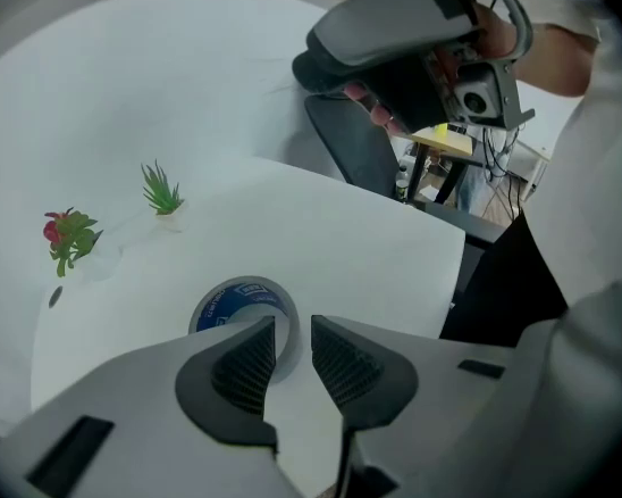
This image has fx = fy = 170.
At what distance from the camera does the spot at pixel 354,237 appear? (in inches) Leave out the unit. 9.3
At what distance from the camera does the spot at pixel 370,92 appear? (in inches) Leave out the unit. 3.4
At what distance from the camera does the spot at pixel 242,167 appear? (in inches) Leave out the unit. 17.2
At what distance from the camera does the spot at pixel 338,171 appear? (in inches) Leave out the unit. 35.2
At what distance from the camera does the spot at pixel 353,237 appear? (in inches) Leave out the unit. 9.3
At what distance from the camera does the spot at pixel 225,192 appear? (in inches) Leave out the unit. 13.5
